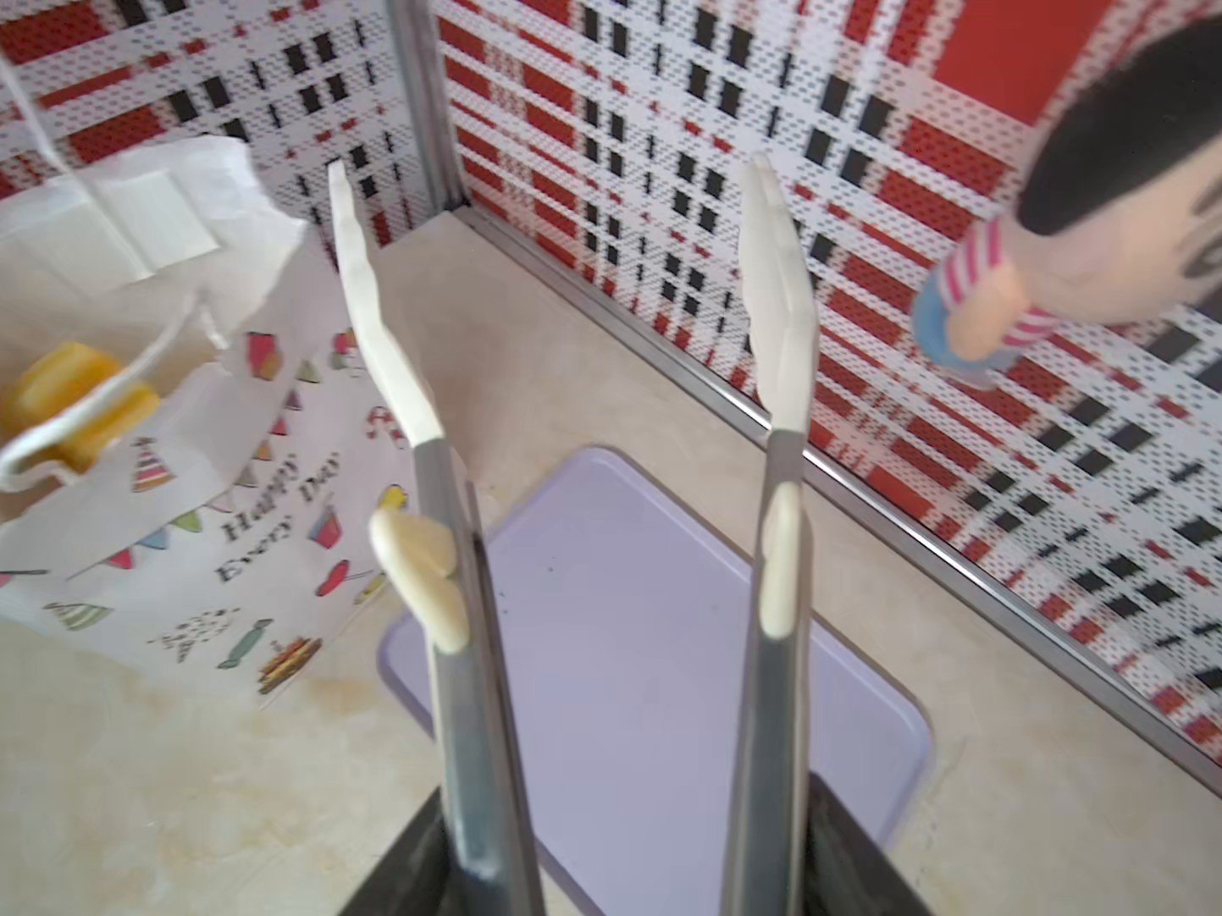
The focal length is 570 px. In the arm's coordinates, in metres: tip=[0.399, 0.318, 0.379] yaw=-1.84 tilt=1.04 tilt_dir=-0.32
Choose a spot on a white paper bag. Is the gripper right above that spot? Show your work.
White paper bag: at (196, 562)
Where the gripper would land: (582, 879)
Gap right in the image ≈ -0.206 m
Gap up in the image ≈ 0.122 m
Image right, in the arm's axes = (cos(yaw), sin(yaw)) = (cos(-1.84), sin(-1.84)) = (-0.266, -0.964)
Image up, in the arm's axes = (-sin(yaw), cos(yaw)) = (0.964, -0.266)
Move = gap right * image right + gap up * image up = -0.206 * (-0.266, -0.964) + 0.122 * (0.964, -0.266) = (0.172, 0.166) m
New position = tip + move = (0.399, 0.318) + (0.172, 0.166) = (0.571, 0.484) m
Distance to move = sqrt(0.172^2 + 0.166^2) = 0.239 m
Lined up (within 0.02 m)? 0.239 >= 0.02, so no
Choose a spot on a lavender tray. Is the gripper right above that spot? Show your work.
Lavender tray: at (625, 590)
Where the gripper would land: (582, 879)
Gap right in the image ≈ 0.027 m
Gap up in the image ≈ 0.198 m
Image right, in the arm's axes = (cos(yaw), sin(yaw)) = (cos(-1.84), sin(-1.84)) = (-0.266, -0.964)
Image up, in the arm's axes = (-sin(yaw), cos(yaw)) = (0.964, -0.266)
Move = gap right * image right + gap up * image up = 0.027 * (-0.266, -0.964) + 0.198 * (0.964, -0.266) = (0.184, -0.079) m
New position = tip + move = (0.399, 0.318) + (0.184, -0.079) = (0.583, 0.239) m
Distance to move = sqrt(0.184^2 + (-0.079)^2) = 0.200 m
Lined up (within 0.02 m)? 0.200 >= 0.02, so no
